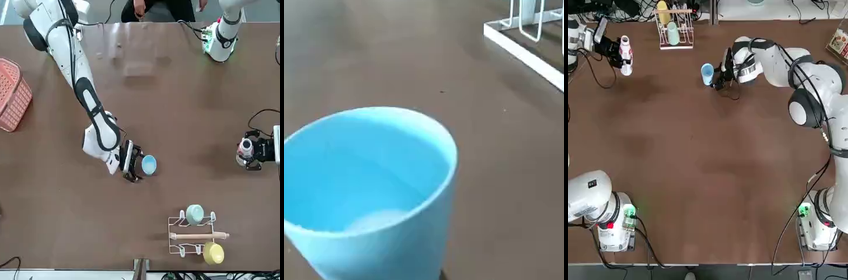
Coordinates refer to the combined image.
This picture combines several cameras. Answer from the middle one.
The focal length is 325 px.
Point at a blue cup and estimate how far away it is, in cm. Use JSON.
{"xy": [390, 224], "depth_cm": 10.3}
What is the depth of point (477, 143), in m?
0.266
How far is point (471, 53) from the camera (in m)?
0.407
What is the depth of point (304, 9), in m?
0.653
